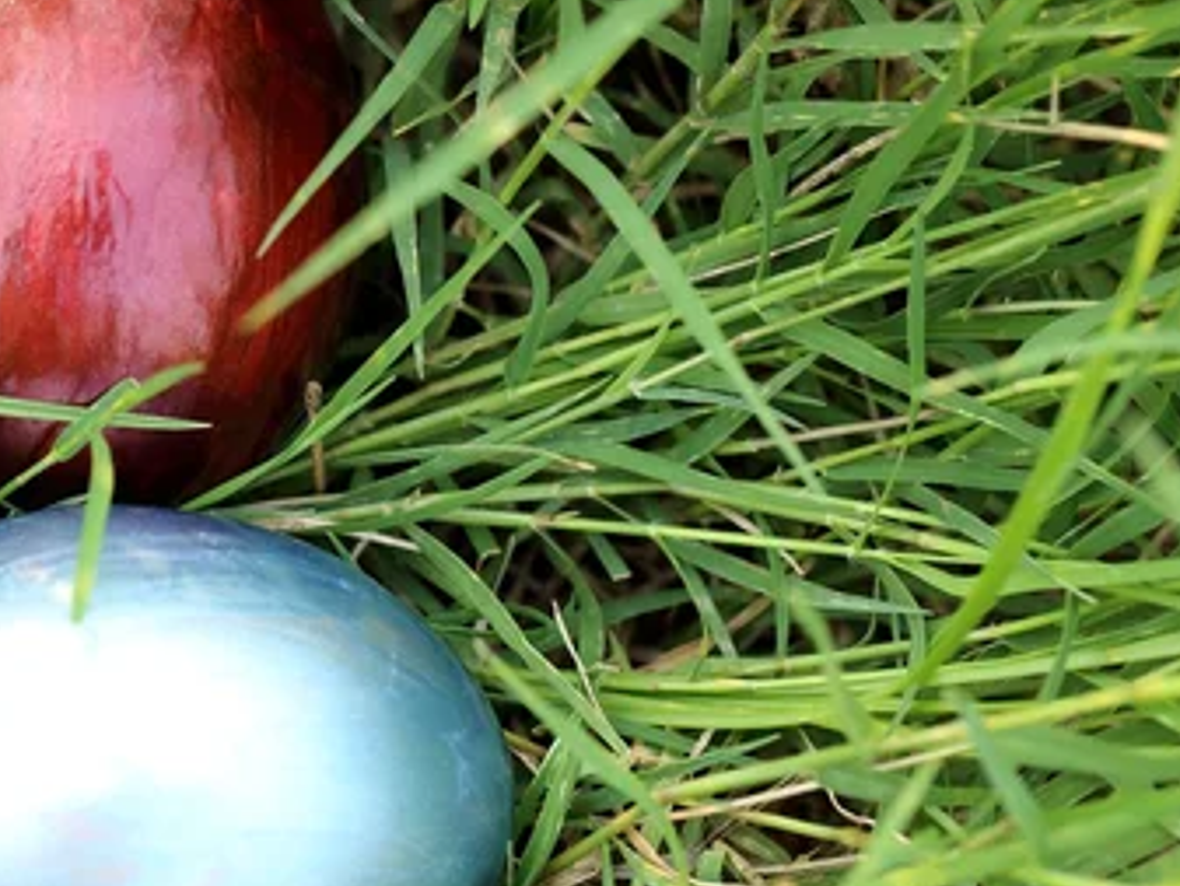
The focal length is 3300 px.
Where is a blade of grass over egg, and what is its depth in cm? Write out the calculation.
Position in the image: (92, 527)
Edges: (78, 621), (103, 439)
Span in the image = √((103 - 78)² + (621 - 439)²) = 184 px
True span ≈ 1.4 cm
Distance from the camera = focal length · true span / span in the image = 3300 · 1.4 / 184 = 25.1 cm
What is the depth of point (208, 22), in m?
0.27
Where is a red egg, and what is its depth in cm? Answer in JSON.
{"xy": [78, 166], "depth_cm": 26.9}
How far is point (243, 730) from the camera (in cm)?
25.5
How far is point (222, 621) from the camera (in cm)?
26.0
